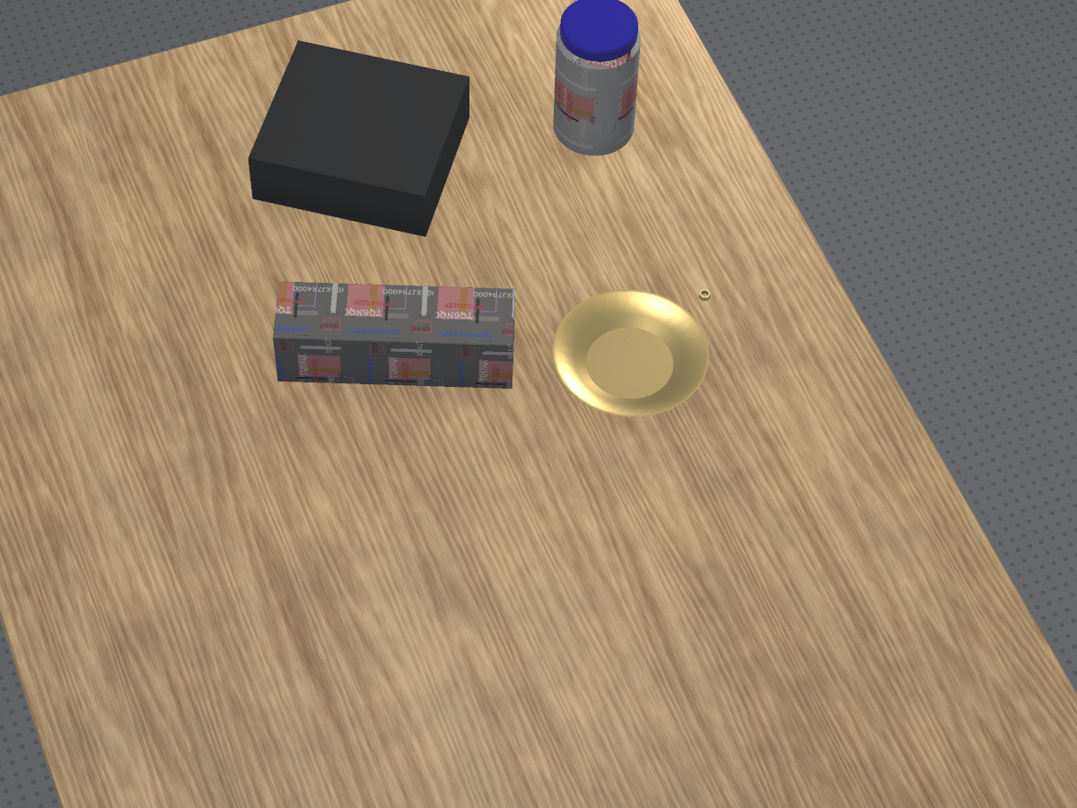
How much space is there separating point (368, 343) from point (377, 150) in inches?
8.85

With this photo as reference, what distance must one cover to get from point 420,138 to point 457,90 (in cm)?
7.0

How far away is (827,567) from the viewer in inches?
88.59

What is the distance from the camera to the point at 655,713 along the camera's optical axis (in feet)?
7.108

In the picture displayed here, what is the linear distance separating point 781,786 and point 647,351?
0.448 meters

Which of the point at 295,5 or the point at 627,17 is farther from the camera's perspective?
the point at 295,5

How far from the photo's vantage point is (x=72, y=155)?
2.496 metres

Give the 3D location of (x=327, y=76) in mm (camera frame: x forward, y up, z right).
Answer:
(2478, 313, -202)

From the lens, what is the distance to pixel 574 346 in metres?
2.366

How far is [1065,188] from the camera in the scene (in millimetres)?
3517

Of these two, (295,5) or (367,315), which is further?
(295,5)

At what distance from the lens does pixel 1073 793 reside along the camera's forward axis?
213.2 centimetres

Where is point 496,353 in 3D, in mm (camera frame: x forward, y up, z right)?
(2305, 45, -37)

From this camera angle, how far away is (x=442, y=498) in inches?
89.87

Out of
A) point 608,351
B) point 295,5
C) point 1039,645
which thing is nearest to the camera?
point 1039,645

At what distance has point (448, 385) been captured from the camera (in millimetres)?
2348

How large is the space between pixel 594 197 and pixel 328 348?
0.332 metres
